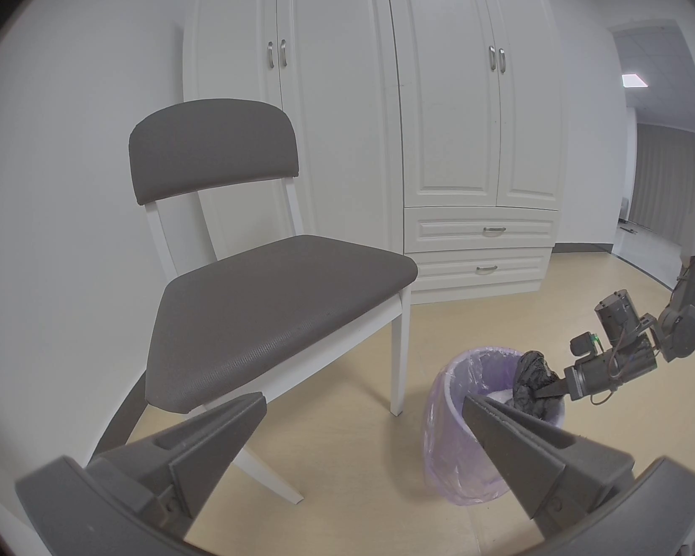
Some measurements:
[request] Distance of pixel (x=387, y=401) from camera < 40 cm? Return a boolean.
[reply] false
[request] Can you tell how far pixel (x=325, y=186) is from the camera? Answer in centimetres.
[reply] 75.7
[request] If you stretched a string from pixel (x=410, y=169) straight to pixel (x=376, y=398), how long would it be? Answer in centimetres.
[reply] 76.8
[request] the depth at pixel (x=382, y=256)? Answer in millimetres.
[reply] 361
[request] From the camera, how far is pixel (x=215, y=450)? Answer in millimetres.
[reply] 54
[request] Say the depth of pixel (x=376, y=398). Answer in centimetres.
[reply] 57.3
